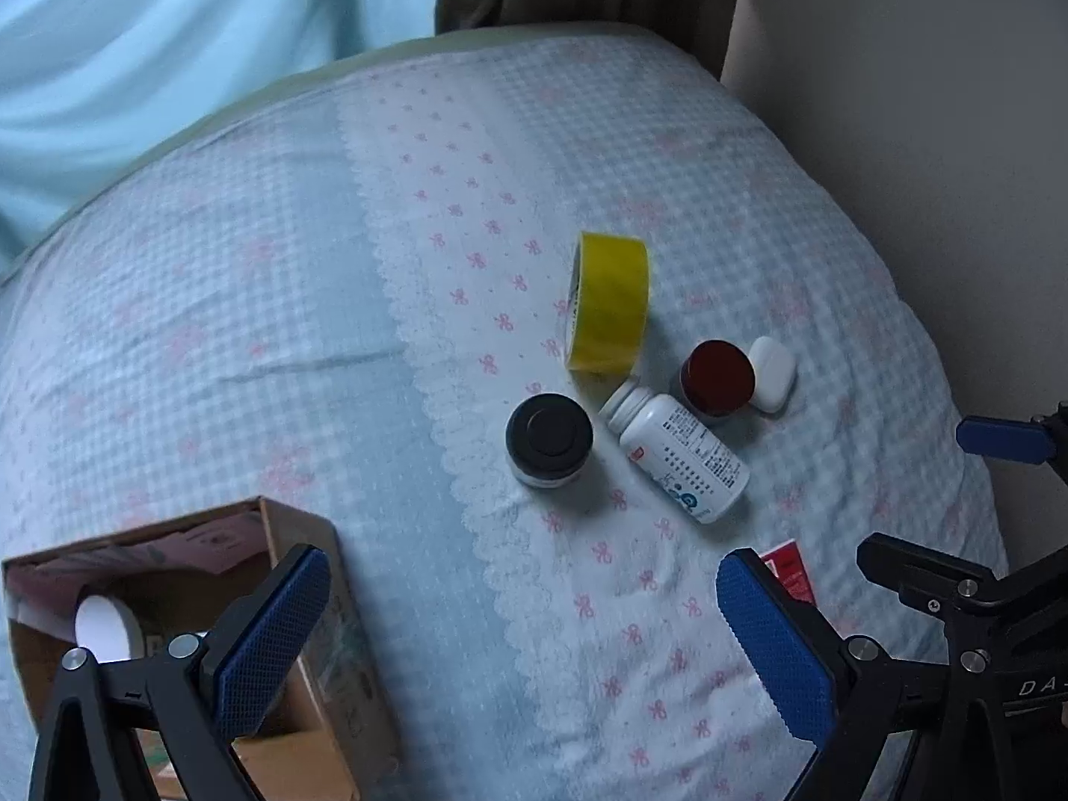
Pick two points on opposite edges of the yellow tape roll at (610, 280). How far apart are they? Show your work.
Physical size ~ 8.6 cm
Edge pixels: (601, 373), (615, 236)
Size in the image = sqrt((615 - 601)**2 + (373 - 236)**2) = 138 px
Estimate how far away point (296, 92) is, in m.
0.43
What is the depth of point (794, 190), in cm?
40.3
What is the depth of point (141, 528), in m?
0.19
